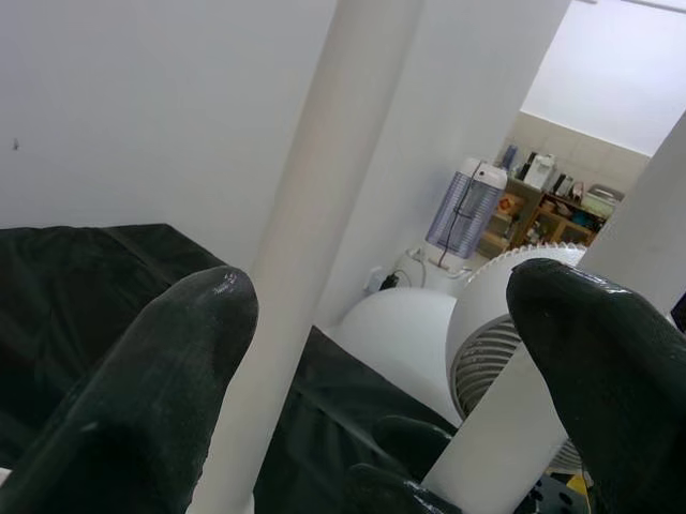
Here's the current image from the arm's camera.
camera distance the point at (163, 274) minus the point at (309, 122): 35.9 cm
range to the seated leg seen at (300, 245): 18.5 cm
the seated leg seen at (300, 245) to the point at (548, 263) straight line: 11.1 cm
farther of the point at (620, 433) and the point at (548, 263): The point at (548, 263)
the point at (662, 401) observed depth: 5.9 cm
